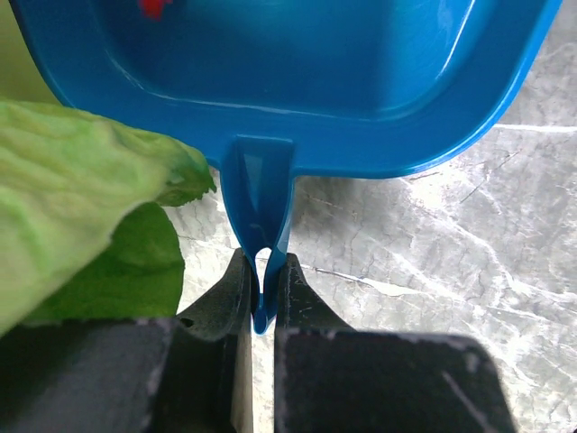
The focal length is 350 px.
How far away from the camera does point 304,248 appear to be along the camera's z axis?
168mm

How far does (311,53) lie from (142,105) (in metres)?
0.06

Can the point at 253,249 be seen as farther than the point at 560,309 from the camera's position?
No

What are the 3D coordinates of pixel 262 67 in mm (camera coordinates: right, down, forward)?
(-8, -49, 114)

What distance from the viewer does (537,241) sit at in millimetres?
144

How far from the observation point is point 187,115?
0.11m

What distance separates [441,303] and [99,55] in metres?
0.17

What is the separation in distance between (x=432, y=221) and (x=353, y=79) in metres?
0.07

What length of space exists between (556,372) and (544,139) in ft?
0.39

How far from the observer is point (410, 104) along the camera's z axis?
0.355ft

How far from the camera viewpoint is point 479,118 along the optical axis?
0.267ft

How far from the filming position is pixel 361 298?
17.4 centimetres

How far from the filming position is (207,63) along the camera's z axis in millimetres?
114

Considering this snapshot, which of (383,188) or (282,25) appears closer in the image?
(282,25)

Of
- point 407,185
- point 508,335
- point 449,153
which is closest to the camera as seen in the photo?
point 449,153

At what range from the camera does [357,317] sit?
0.18m

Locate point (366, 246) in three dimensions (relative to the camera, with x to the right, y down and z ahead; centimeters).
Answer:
(3.6, 1.3, 16.1)

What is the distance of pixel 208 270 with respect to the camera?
18.6 cm

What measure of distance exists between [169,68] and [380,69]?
67mm

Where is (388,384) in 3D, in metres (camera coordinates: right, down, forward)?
(0.008, 0.014, 0.029)

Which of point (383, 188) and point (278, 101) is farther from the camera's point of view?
point (383, 188)

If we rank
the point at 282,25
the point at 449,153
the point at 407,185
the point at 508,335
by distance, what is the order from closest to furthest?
the point at 449,153, the point at 282,25, the point at 407,185, the point at 508,335

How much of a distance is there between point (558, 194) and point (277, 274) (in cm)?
11.2
